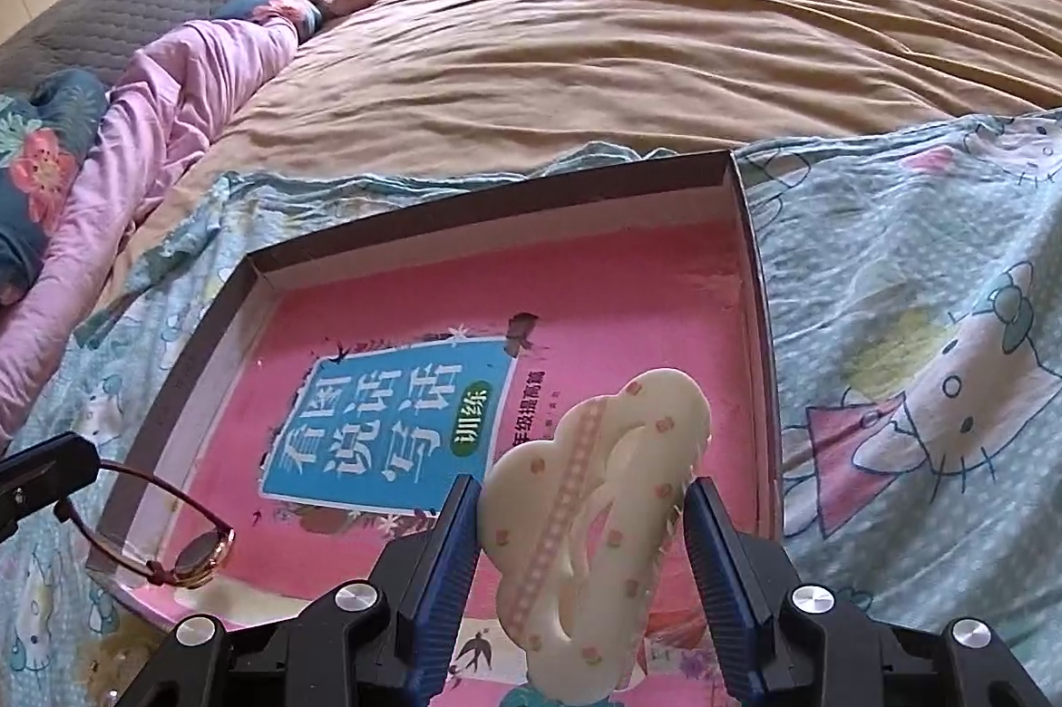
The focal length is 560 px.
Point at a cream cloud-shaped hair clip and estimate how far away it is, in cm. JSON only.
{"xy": [599, 511], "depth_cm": 10.6}
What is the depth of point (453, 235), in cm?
28.2
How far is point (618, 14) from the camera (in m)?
0.491
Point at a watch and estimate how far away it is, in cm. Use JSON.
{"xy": [195, 556], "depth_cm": 21.0}
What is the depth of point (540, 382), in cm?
21.9
